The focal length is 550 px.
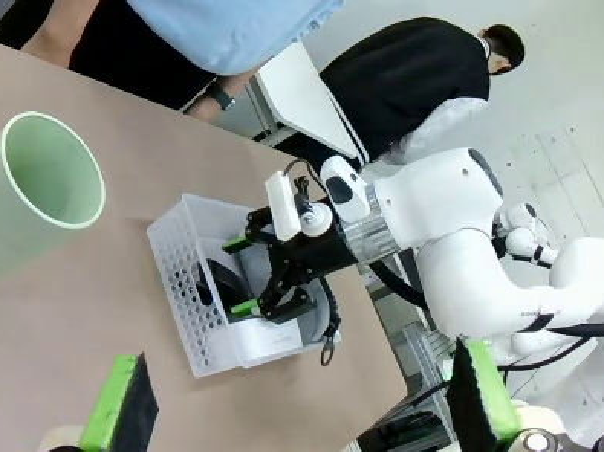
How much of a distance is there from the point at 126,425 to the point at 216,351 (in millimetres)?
500

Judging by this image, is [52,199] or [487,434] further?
[52,199]

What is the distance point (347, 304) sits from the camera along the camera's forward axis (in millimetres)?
1120

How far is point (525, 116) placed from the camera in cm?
322.0

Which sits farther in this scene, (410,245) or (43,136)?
(410,245)

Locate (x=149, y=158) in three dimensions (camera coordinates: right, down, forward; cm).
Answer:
(-20.9, -9.3, 73.6)

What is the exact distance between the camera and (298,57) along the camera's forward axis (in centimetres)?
175.5

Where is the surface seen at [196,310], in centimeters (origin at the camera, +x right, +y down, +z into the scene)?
(-11.8, 9.7, 61.4)

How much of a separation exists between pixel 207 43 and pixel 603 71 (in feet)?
10.142

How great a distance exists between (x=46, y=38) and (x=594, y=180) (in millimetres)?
3117

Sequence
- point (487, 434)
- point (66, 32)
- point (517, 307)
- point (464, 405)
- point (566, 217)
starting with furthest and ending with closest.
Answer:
1. point (566, 217)
2. point (66, 32)
3. point (517, 307)
4. point (464, 405)
5. point (487, 434)

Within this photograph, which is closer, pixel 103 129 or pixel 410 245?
pixel 410 245

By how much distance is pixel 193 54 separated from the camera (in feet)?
2.633

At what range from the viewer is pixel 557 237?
10.003ft

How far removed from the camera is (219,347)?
0.599 m

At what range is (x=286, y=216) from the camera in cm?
56.9

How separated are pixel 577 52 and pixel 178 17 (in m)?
3.159

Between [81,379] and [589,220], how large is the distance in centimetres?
313.8

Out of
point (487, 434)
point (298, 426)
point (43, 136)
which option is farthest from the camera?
point (298, 426)

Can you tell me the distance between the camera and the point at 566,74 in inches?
123.01

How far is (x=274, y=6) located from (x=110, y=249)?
43.4 cm

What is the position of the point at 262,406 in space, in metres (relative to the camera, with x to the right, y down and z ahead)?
(-0.050, 0.239, 0.704)

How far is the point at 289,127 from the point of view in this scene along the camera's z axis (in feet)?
4.654
